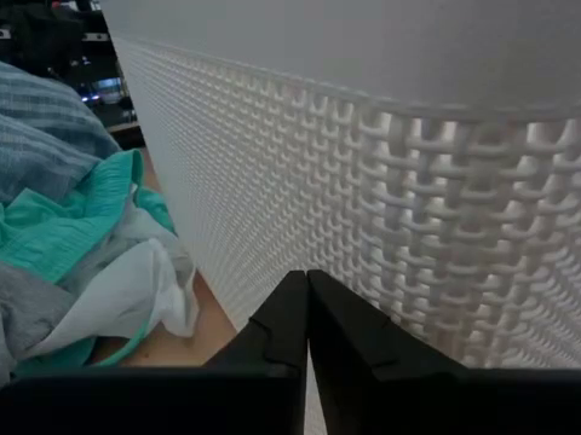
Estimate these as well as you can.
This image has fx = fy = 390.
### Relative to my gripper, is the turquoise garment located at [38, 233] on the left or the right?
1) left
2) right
1) left

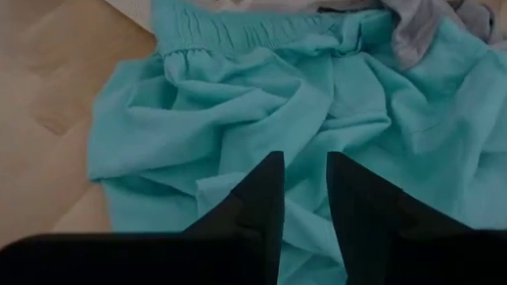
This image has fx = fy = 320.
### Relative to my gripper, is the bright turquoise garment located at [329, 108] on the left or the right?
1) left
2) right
2) right

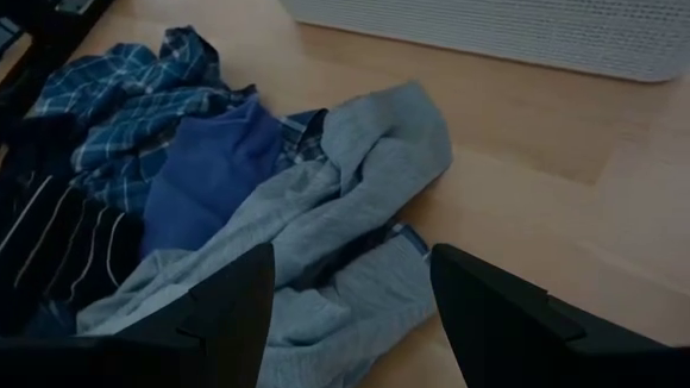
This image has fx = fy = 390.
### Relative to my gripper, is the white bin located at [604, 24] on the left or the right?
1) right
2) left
1) right

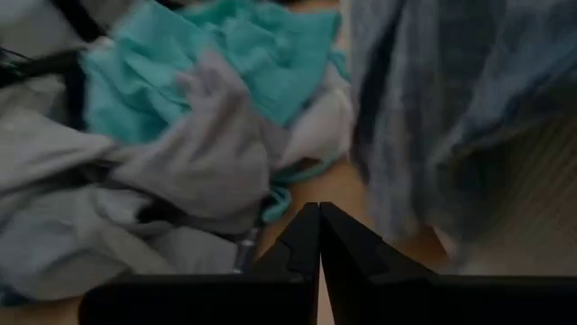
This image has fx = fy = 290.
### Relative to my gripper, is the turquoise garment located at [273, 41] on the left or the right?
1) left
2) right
1) left

